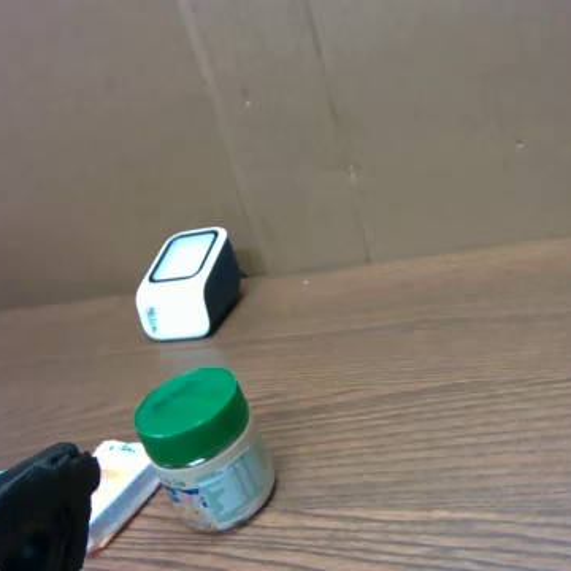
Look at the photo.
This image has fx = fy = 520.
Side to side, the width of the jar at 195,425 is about 6.1 centimeters.
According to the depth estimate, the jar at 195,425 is 29.2 centimeters from the camera.
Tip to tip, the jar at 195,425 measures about 10.0 centimeters.
